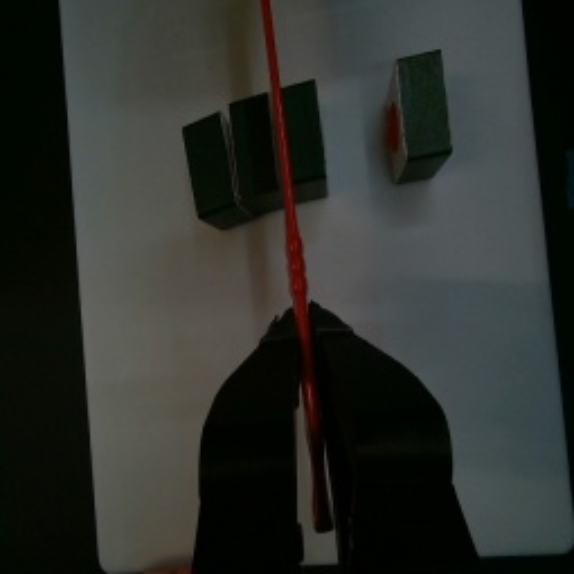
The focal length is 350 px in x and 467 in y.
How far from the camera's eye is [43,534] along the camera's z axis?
0.227 meters

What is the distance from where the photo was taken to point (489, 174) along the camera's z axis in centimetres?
18.4

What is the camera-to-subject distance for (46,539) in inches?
8.91

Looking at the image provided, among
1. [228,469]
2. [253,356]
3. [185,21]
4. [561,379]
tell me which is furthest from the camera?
[185,21]

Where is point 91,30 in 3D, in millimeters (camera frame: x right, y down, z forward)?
(-124, -122, 222)

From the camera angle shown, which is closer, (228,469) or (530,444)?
(228,469)

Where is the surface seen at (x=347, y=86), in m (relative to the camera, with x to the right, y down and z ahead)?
(0.034, -0.084, 0.196)

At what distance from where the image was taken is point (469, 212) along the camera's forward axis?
0.186 meters

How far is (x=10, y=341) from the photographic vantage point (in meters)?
0.231

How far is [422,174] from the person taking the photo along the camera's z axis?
17.8cm

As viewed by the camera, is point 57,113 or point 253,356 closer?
point 253,356

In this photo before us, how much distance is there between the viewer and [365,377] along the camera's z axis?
87 mm

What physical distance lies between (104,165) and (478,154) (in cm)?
21.9

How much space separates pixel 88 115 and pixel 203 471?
21.6 cm

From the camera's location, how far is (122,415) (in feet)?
0.711

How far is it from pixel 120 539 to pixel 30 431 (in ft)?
0.262

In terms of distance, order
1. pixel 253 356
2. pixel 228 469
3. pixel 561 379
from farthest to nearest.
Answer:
1. pixel 561 379
2. pixel 253 356
3. pixel 228 469

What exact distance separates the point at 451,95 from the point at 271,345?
0.506 ft

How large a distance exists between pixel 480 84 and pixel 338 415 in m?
0.171

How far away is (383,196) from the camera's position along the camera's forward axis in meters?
0.192

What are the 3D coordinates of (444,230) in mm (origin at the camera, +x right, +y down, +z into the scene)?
(85, -23, 188)

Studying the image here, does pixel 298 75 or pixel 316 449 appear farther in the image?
pixel 298 75

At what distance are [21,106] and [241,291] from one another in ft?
0.573
